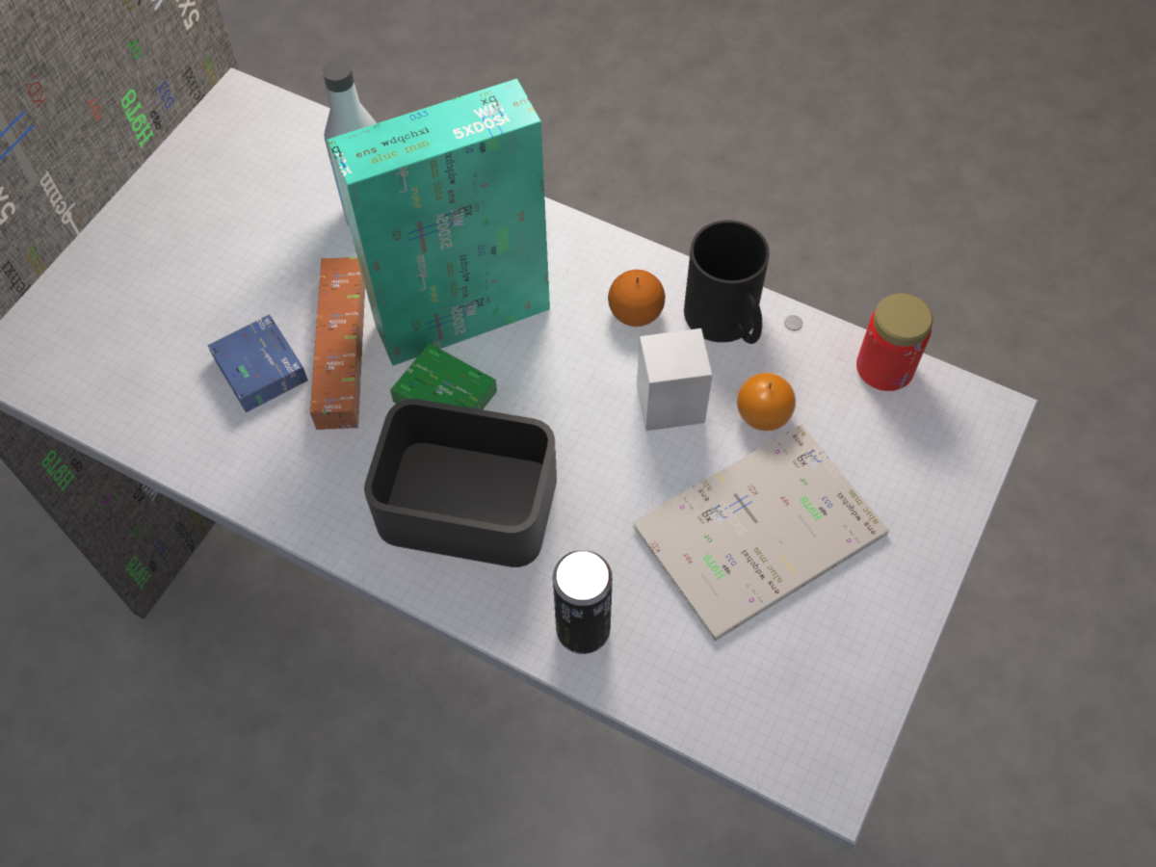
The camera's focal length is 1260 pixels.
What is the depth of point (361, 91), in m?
2.552
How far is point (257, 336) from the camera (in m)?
1.367
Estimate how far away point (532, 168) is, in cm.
120.4
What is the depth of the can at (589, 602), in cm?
110.5
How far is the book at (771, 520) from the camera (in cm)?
134.1
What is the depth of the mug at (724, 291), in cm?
136.2
